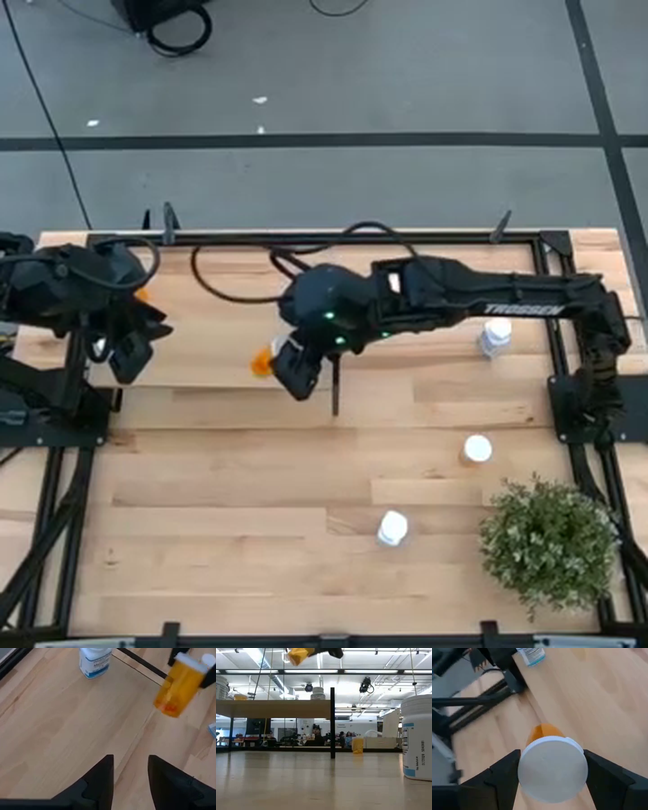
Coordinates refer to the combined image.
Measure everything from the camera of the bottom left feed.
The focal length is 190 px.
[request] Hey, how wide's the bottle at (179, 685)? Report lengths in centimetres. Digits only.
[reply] 3.8
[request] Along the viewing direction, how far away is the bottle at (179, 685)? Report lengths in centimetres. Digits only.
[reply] 20.8
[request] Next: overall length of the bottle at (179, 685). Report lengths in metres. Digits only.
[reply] 0.068
